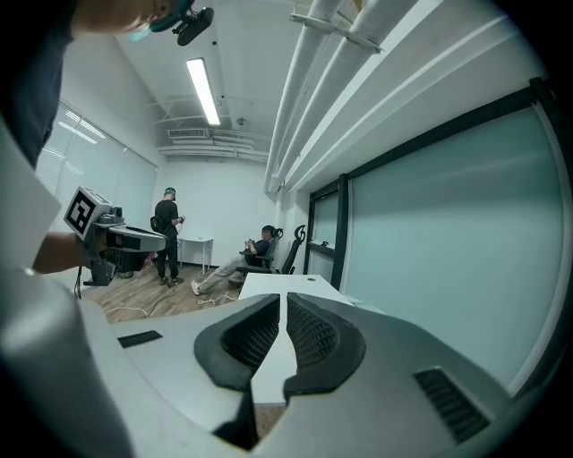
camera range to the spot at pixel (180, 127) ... 226.7 cm.
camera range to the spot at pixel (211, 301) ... 165.5 cm.
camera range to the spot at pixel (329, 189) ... 171.7 cm.
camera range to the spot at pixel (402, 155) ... 73.3 cm.
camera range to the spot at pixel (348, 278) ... 131.0 cm.
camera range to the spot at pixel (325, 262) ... 182.7 cm.
